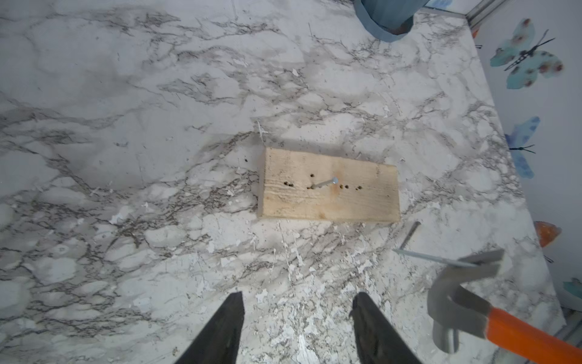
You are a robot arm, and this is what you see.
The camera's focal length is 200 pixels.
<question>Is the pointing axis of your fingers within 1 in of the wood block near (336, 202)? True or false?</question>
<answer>False</answer>
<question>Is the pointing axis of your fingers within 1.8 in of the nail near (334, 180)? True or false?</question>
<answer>False</answer>
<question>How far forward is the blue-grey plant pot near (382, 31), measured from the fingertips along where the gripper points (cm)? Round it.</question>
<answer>Roughly 39 cm.</answer>
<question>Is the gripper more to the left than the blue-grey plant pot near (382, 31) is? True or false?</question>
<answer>True</answer>
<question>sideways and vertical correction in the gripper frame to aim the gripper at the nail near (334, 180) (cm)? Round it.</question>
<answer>The in-plane displacement from the gripper axis to the nail near (334, 180) amounts to 5 cm right and 3 cm down.</answer>
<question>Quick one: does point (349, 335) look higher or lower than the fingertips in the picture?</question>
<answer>Point (349, 335) is lower in the picture.</answer>
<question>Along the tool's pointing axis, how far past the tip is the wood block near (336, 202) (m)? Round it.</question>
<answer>The wood block near (336, 202): 0.16 m.</answer>
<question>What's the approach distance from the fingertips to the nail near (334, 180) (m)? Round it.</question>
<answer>0.18 m forward.</answer>
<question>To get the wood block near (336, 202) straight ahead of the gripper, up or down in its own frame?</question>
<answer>To aim directly at the wood block near (336, 202), the end effector must shift, in its own frame, down.</answer>
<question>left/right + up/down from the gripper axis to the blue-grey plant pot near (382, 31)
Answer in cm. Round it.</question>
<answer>The gripper should go 16 cm right and 15 cm up.</answer>
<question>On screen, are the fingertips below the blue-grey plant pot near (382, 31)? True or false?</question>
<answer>True.</answer>
